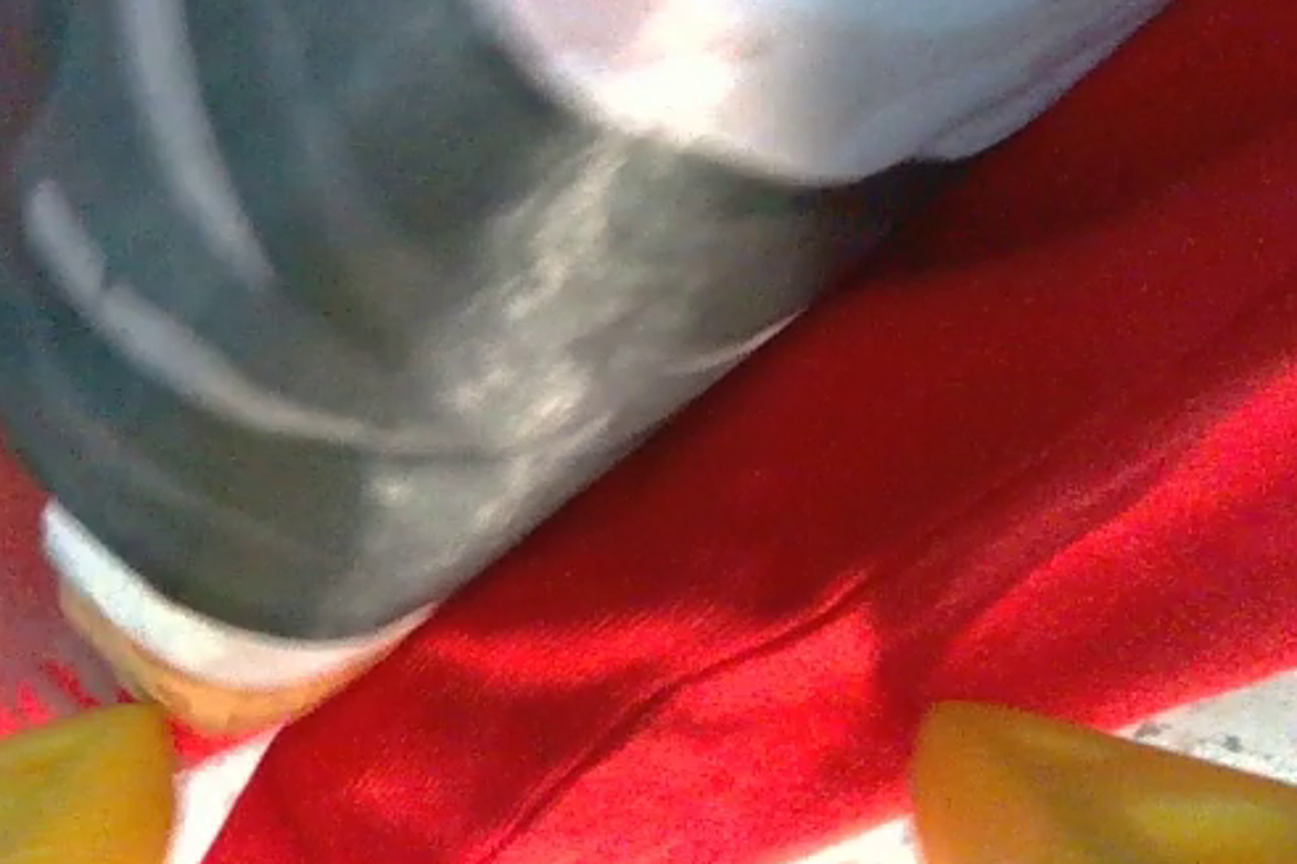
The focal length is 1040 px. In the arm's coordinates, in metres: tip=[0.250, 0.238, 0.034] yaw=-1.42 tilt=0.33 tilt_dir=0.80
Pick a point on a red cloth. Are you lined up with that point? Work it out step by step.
Red cloth: at (1047, 468)
Where the gripper would land: (548, 740)
Offset right in the picture: about 0.040 m
Offset up in the picture: about 0.029 m
Picture right, in the arm's axes = (cos(yaw), sin(yaw)) = (cos(-1.42), sin(-1.42)) = (0.150, -0.989)
Picture up, in the arm's axes = (-sin(yaw), cos(yaw)) = (0.989, 0.150)
Move = offset right * picture right + offset up * picture up = 0.040 * (0.150, -0.989) + 0.029 * (0.989, 0.150) = (0.035, -0.035) m
Target = tip + move = (0.250, 0.238) + (0.035, -0.035) = (0.285, 0.203) m
Length of the move = sqrt(0.035^2 + (-0.035)^2) = 0.049 m
Lined up (within 0.02 m)? 0.049 >= 0.02, so no
